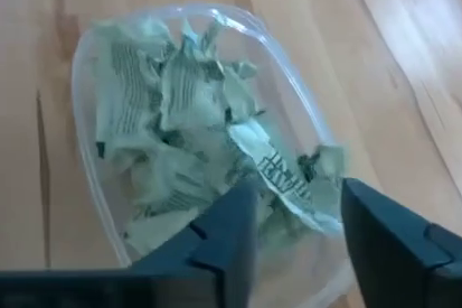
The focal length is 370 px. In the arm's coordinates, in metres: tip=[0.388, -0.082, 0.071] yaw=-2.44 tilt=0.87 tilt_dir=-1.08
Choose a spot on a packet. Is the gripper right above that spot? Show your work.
Packet: at (286, 174)
Spot straight below the gripper: (275, 231)
Gap right in the image: about 0.002 m
Gap up in the image: about 0.021 m
Image right, in the arm's axes = (cos(yaw), sin(yaw)) = (cos(-2.44), sin(-2.44)) = (-0.764, -0.645)
Image up, in the arm's axes = (-sin(yaw), cos(yaw)) = (0.645, -0.764)
Move = gap right * image right + gap up * image up = 0.002 * (-0.764, -0.645) + 0.021 * (0.645, -0.764) = (0.012, -0.017) m
Target = tip + move = (0.388, -0.082) + (0.012, -0.017) = (0.400, -0.099) m
Distance to move = sqrt(0.012^2 + (-0.017)^2) = 0.021 m
Lined up (within 0.02 m)? 0.021 >= 0.02, so no
